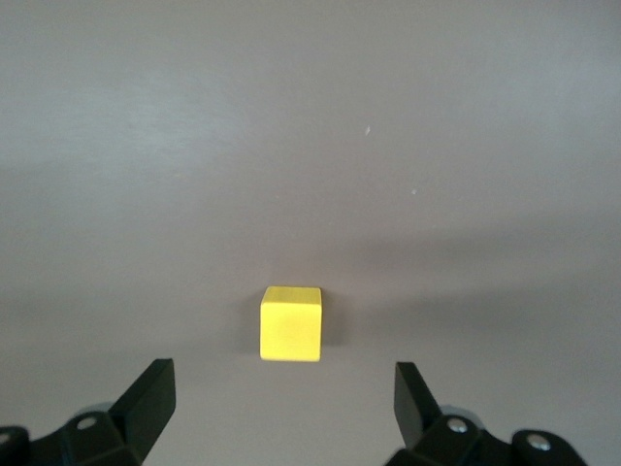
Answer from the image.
the yellow block width	4.7 centimeters.
